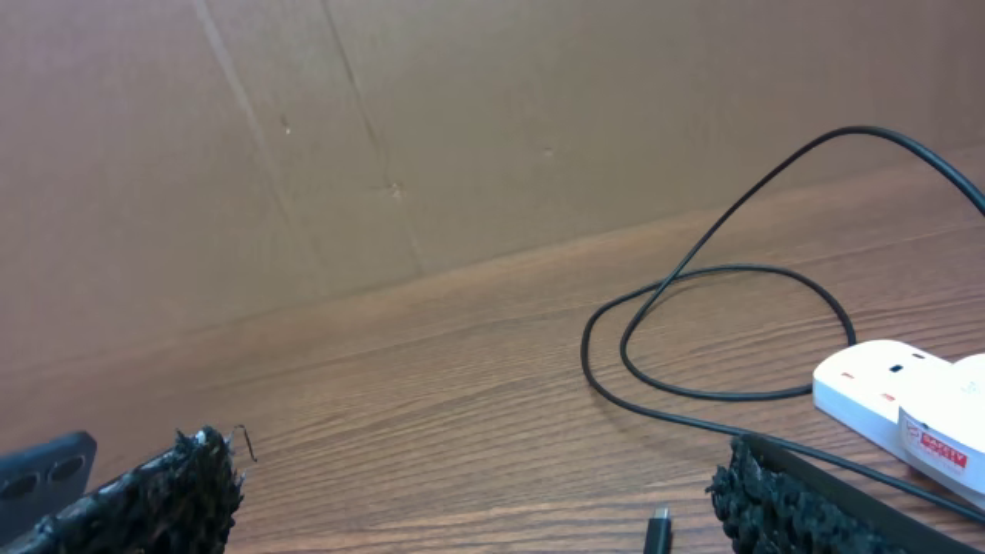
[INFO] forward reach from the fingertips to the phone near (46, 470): 3.3 inches
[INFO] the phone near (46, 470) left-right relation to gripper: Left
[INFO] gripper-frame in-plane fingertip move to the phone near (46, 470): 7.4 inches to the left, 3.6 inches down
